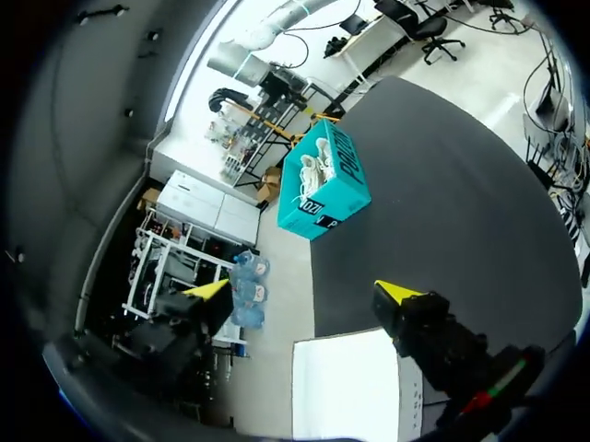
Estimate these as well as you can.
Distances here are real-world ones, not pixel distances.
### What's the straight distance from pixel x=213, y=271 over to pixel x=244, y=206? No need to be exact.
~5 ft

### Need depth of pixel x=253, y=94 from the camera. No need to be exact.
~9 ft

### Judge whether pixel x=244, y=206 lies more than 20 ft away from the camera. Answer yes or no.
No

### At what distance from the camera does pixel x=329, y=93 appear? No need to be exact.
~9 ft

### Need to know how much deeper pixel x=148, y=169 is than pixel x=306, y=366. No need to be exact.
~8 ft

### the depth at pixel x=213, y=271? No need to be exact.
~9 ft

### Give me the depth of pixel x=243, y=331. No need to be exact.
~8 ft

